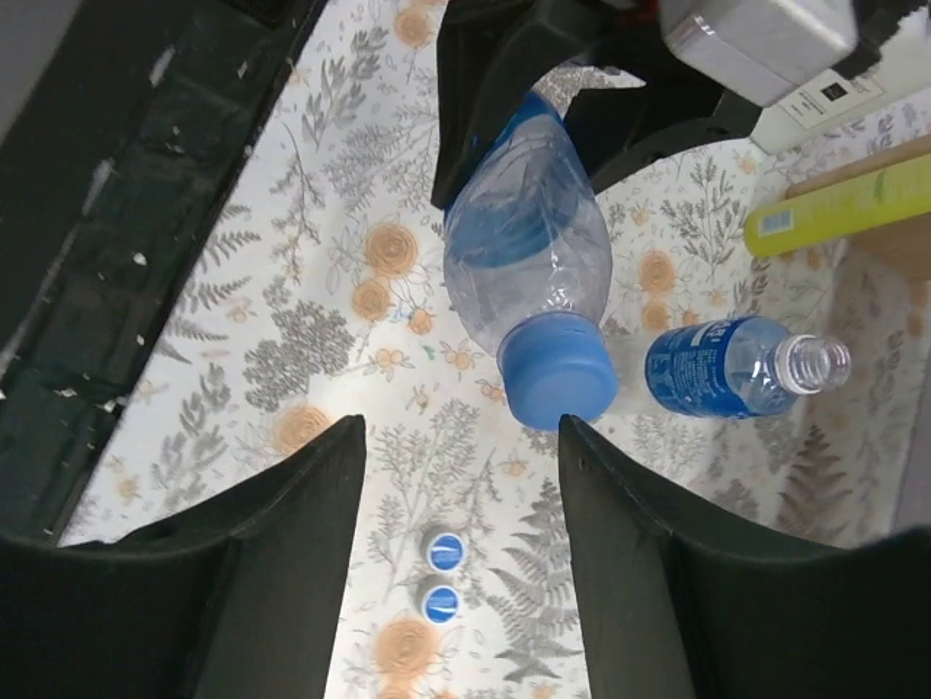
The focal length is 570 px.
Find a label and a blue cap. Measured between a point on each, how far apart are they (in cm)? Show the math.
Label: pixel (687, 379), depth ≈ 34.2 cm
Blue cap: pixel (557, 370), depth ≈ 16.1 cm
Difference across the image ≈ 10.7 cm
Depth difference = 34.2 − 16.1 = 18.1 cm
Total distance = √(difference across the image² + depth difference²) = √(10.7² + 18.1²) = 21.0 cm
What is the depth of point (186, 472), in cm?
36.8
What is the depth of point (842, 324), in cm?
58.3
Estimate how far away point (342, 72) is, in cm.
41.7
